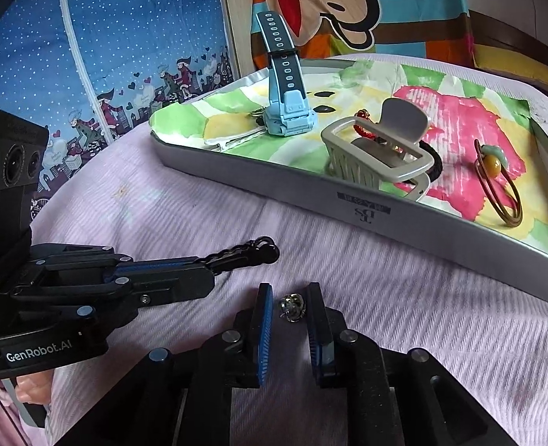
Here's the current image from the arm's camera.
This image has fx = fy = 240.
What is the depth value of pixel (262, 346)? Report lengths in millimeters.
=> Around 75 millimeters.
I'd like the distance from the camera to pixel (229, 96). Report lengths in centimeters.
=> Around 23.9 centimeters.
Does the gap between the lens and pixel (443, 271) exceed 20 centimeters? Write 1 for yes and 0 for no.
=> 0
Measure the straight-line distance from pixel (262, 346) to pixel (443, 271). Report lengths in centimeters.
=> roughly 9.1 centimeters
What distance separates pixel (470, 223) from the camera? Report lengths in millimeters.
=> 67 millimeters or so.
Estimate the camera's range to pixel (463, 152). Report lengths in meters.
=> Approximately 0.144 meters.
